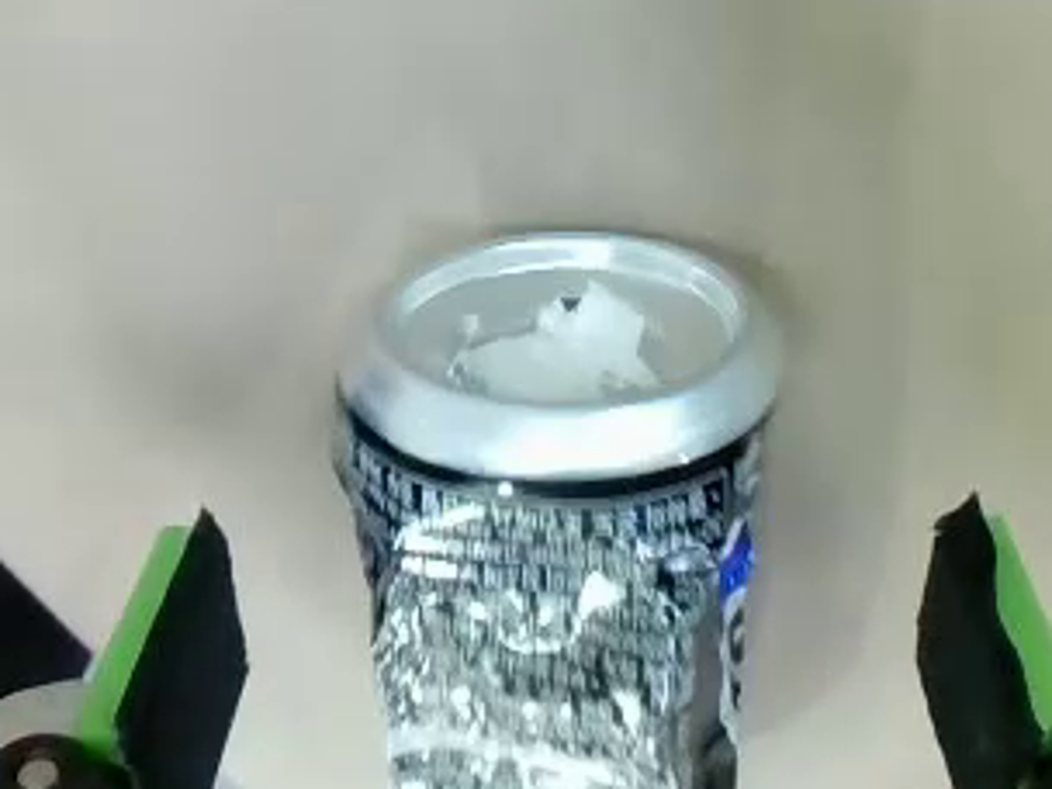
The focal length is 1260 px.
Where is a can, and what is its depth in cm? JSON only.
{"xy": [555, 396], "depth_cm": 13.2}
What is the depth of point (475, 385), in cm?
13.2
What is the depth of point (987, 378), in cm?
16.2
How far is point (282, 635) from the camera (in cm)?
21.3
